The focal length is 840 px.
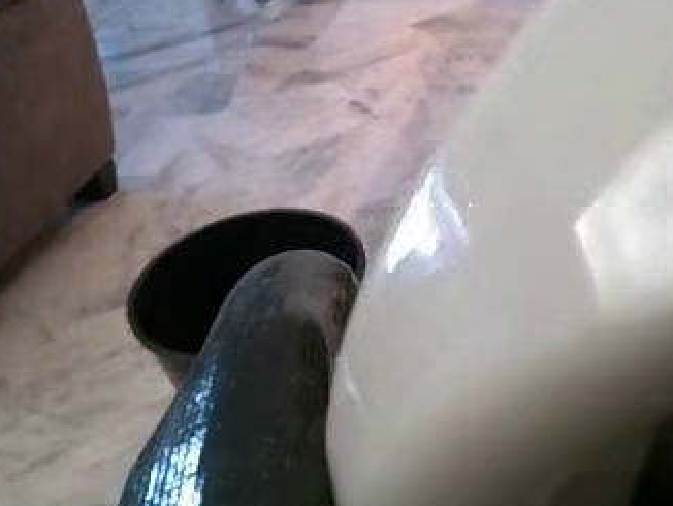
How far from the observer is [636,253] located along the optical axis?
0.219ft

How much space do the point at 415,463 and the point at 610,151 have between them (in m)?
0.034

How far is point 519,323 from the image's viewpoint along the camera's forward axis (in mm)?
74

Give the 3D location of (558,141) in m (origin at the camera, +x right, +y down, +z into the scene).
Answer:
(0.020, -0.010, 0.075)

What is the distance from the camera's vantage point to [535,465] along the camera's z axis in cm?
7.7

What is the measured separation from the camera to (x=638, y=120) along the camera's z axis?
6.9 cm

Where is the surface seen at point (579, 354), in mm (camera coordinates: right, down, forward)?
(20, 9, 70)

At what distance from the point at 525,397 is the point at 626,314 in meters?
0.012

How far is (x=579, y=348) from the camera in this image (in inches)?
2.76

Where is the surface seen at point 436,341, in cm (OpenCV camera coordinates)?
(1.0, 0.9, 8.1)

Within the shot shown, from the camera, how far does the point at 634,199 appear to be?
0.223 ft

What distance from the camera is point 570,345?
0.231 ft

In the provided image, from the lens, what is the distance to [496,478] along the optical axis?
7.8 centimetres

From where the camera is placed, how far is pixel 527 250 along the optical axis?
0.075 m
